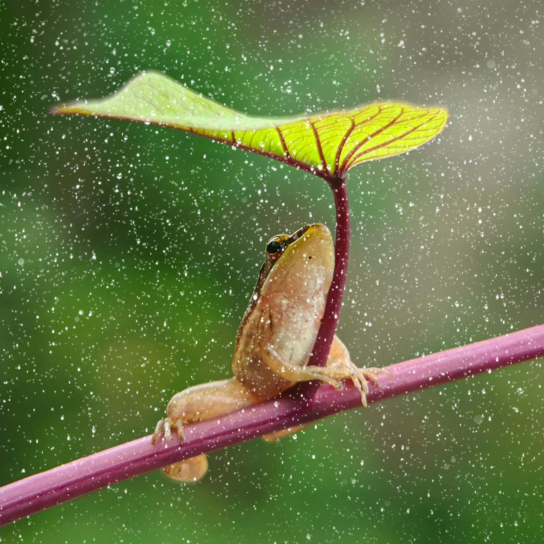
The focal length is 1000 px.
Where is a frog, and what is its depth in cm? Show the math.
Position in the image: (271, 342)
Opposite edges: (178, 480), (332, 242)
Size in pixels = √((332 - 178)² + (480 - 242)²) = 283 px
Actual size ≈ 8.2 cm
Distance = focal length × actual size / size in pixels = 1000 × 8.2 / 283 = 29.0 cm
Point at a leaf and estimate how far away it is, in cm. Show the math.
Position in the image: (273, 134)
Opposite edges: (52, 107), (433, 137)
Size in pixels = √((433 - 52)² + (137 - 107)²) = 382 px
Actual size ≈ 8.1 cm
Distance = focal length × actual size / size in pixels = 1000 × 8.1 / 382 = 21.2 cm
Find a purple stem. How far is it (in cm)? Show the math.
Position in the image: (337, 277)
Opposite edges: (314, 391), (345, 179)
Size in pixels = √((345 - 314)² + (391 - 179)²) = 214 px
Actual size ≈ 4.8 cm
Distance = focal length × actual size / size in pixels = 1000 × 4.8 / 214 = 22.4 cm
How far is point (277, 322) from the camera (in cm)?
29.4
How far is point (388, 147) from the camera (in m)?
0.232
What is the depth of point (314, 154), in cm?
22.0
